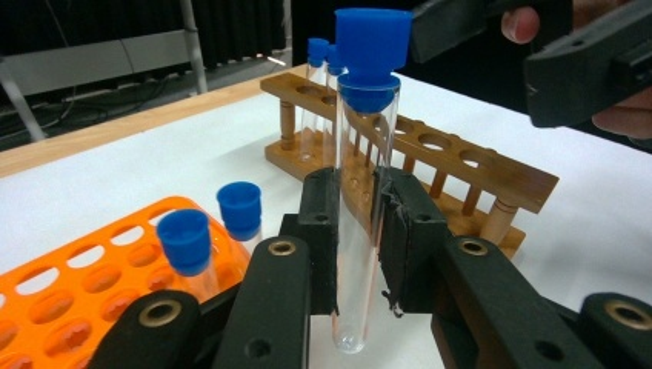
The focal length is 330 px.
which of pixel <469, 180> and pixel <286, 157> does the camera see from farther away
I'd go with pixel <286, 157>.
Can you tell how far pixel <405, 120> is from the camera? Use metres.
Depth: 0.252 m.
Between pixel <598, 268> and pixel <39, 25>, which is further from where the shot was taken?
Pixel <39, 25>, by depth.
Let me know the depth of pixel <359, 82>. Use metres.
About 0.065 m from the camera.
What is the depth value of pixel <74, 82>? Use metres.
Roughly 1.412 m from the viewpoint.
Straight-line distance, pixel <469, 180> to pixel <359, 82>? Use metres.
Roughly 0.160 m.
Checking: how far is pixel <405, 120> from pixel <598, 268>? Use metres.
Around 0.188 m, point to point.
